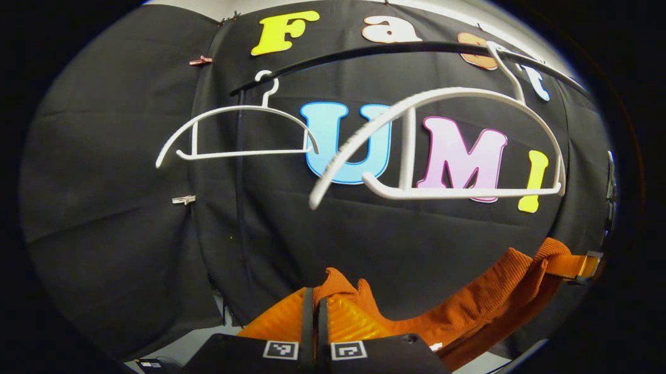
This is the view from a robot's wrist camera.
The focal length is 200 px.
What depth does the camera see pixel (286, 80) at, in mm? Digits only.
646
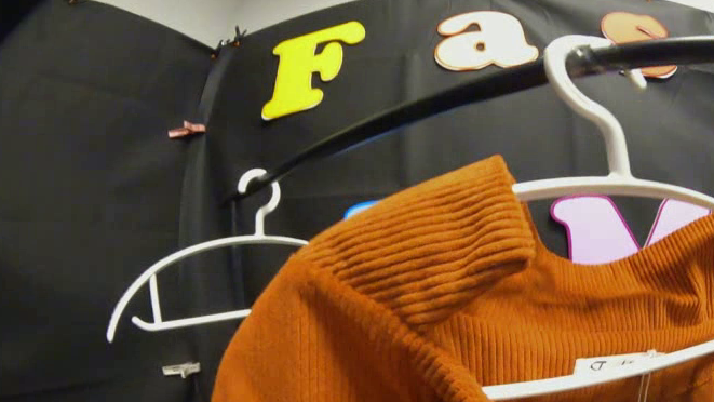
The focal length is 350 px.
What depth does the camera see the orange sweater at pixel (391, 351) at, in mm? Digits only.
99
